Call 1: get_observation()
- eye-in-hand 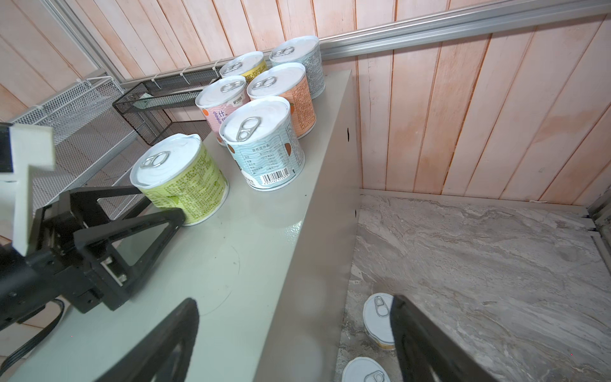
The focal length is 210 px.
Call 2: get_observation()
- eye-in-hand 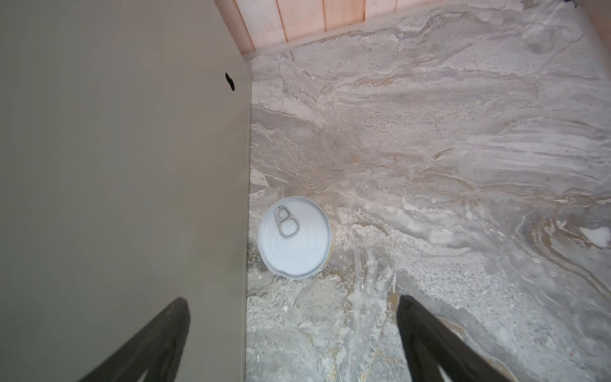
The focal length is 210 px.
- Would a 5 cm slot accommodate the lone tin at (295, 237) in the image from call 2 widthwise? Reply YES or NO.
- NO.
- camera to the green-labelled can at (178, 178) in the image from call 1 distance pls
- Approximately 19.8 cm.
